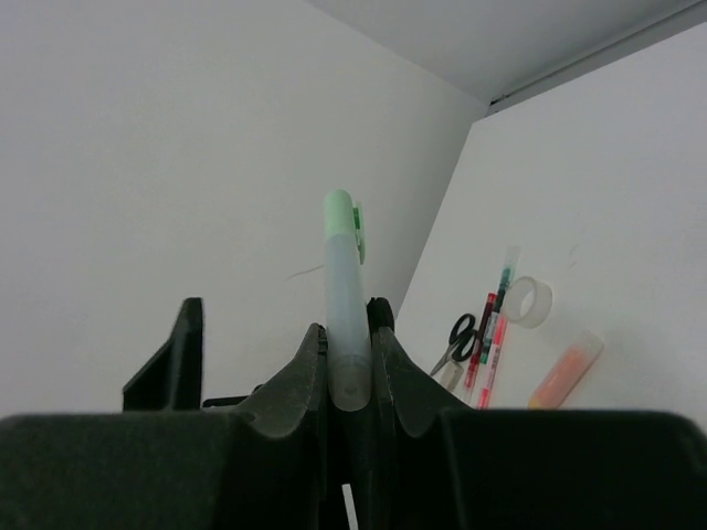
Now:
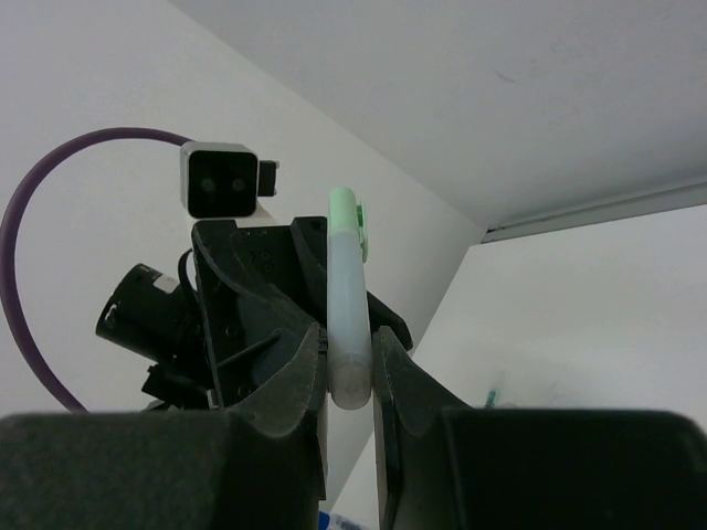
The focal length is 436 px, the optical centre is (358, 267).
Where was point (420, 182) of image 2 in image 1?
[409, 61]
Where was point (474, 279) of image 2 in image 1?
[479, 158]
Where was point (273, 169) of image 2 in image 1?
moved
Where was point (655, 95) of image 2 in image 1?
out of view
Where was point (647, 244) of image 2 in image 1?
[675, 71]
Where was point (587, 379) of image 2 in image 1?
[608, 238]
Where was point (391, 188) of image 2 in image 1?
[378, 72]
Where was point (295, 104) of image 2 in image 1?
out of view
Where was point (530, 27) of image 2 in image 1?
out of view
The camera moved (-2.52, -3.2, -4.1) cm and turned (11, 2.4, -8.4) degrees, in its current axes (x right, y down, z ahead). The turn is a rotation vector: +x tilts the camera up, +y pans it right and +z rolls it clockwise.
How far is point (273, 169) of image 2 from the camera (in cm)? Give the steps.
Same point in image 1: it moved, so can't triangulate
Estimated depth ≈ 27.6 cm
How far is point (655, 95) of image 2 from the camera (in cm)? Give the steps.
Same point in image 1: out of view, so can't triangulate
Estimated depth ≈ 43.8 cm
